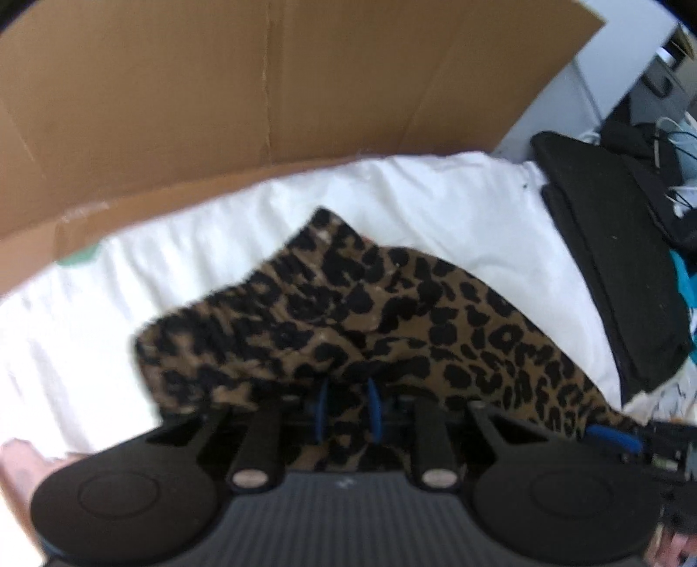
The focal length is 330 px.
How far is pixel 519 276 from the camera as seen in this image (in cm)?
22.5

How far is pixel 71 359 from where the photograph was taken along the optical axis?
0.15 meters

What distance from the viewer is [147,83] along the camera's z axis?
0.15m

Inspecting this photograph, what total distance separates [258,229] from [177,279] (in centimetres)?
6.2

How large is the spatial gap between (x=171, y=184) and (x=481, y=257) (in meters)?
0.26

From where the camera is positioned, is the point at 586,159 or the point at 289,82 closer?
the point at 289,82

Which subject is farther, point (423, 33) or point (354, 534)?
point (423, 33)

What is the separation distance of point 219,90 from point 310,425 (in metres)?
0.22

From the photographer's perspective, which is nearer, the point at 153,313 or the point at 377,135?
the point at 153,313

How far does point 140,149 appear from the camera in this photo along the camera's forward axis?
7.95 inches

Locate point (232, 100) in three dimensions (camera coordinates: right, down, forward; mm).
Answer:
(-81, -148, 190)

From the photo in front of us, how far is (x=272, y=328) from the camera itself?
6.06 inches

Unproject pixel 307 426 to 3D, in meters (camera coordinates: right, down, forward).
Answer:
(-0.011, 0.036, 0.092)

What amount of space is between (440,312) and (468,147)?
7.36 inches

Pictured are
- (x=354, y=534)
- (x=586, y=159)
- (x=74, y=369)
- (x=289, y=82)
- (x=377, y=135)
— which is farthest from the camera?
(x=586, y=159)

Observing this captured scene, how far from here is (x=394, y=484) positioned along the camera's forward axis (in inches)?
2.23

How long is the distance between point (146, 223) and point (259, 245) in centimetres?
8.7

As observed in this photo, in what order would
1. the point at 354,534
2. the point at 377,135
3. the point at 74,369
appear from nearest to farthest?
the point at 354,534, the point at 74,369, the point at 377,135

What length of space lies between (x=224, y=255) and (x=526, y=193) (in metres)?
0.25

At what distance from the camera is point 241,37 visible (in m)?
0.15

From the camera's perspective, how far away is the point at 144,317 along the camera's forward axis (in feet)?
0.56

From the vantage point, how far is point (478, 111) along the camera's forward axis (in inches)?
8.81

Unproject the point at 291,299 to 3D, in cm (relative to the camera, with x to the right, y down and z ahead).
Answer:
(-2.7, -0.3, 16.1)
